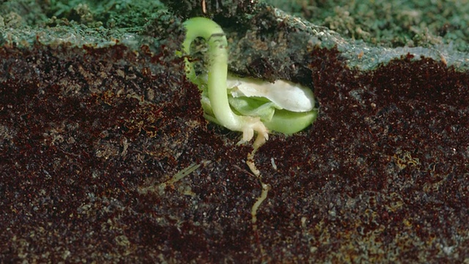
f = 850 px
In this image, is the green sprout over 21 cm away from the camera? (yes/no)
No.
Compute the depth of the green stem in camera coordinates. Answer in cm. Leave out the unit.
14.0
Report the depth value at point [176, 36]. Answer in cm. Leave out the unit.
13.8
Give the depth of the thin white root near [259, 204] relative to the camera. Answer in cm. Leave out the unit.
14.9
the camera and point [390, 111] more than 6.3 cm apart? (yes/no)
Yes.
